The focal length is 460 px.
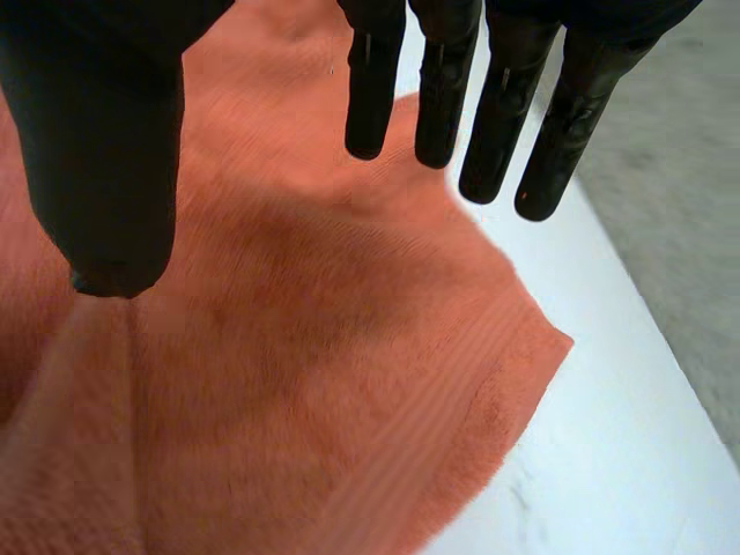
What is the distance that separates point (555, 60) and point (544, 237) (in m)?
0.285

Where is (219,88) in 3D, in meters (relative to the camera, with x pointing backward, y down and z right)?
(-0.249, -0.102, -0.081)

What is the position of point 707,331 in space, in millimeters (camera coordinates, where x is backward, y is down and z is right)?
(-513, 65, 388)

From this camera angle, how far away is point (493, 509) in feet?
0.812

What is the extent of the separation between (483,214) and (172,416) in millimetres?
288

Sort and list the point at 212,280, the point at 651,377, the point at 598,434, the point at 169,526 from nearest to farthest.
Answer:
the point at 169,526 → the point at 212,280 → the point at 598,434 → the point at 651,377

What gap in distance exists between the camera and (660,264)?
1.752 ft

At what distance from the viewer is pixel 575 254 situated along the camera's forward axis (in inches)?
18.48

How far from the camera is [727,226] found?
484mm

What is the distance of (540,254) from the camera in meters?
0.414

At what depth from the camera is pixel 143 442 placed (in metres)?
0.160

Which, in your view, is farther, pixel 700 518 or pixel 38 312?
pixel 700 518

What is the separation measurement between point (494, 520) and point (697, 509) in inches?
11.26

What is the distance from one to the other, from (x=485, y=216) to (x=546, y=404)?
0.154m

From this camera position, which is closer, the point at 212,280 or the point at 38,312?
the point at 38,312

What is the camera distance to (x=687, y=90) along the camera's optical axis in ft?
1.606

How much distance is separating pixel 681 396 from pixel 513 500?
0.354 metres

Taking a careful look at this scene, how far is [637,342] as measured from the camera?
48.0 cm

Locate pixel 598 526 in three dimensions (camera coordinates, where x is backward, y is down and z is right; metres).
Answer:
(-0.299, 0.168, 0.154)

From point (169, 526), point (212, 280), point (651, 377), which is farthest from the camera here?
point (651, 377)

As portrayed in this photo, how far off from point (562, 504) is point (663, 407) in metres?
0.237

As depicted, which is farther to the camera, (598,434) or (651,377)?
(651,377)

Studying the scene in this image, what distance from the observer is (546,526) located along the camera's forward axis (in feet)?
0.878
